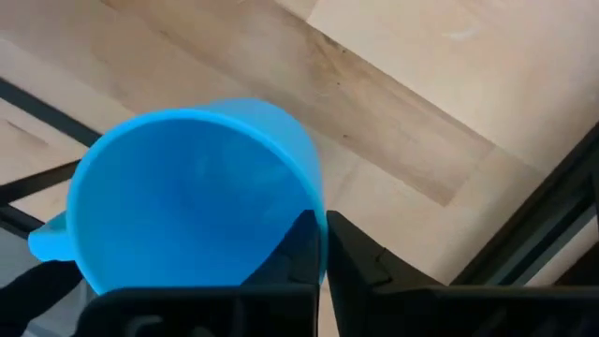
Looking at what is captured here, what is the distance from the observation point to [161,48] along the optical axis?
0.165m

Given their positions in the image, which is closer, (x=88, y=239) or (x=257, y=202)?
(x=88, y=239)

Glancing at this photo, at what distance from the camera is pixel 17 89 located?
17.6 cm

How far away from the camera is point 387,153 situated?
0.175 metres

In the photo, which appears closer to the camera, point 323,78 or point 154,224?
point 154,224

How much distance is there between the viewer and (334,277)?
89 mm

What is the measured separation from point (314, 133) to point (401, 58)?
0.199ft

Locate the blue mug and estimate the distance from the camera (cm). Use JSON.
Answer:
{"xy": [196, 202], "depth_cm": 14.8}

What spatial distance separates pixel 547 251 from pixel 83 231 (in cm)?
22.2

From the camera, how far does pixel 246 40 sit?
16.2 centimetres

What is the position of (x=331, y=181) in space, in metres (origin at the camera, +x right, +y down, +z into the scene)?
(0.020, 0.006, 0.182)

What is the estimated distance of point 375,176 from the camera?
0.180 m

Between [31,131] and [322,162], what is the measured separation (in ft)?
0.581

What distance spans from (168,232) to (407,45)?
0.148 metres

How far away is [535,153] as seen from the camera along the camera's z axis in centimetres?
17.1

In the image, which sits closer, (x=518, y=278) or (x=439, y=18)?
(x=439, y=18)

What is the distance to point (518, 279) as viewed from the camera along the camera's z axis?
0.177m

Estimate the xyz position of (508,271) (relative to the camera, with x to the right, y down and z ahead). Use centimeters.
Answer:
(12.4, 6.0, 17.7)
